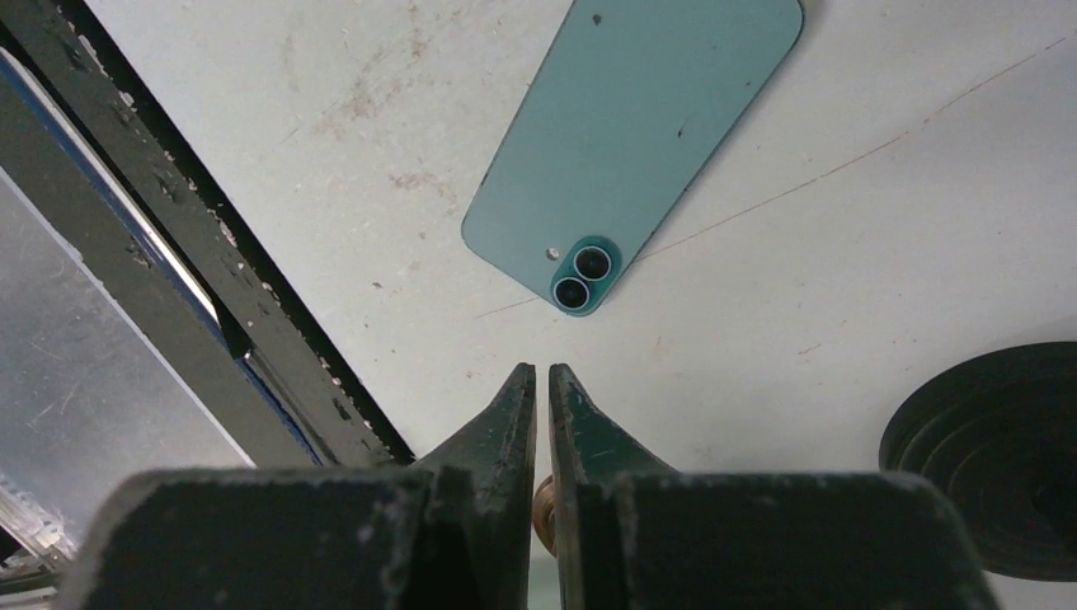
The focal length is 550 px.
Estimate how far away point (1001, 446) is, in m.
0.209
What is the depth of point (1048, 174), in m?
0.178
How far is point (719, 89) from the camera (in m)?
0.190
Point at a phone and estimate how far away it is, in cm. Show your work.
Pixel: (655, 70)
Opposite edges: (545, 58), (697, 172)
Size in pixels = √((697 − 545)² + (172 − 58)²) = 190 px
Real size ≈ 7.1 cm
Depth = focal length × real size / size in pixels = 550 × 7.1 / 190 = 20.6 cm
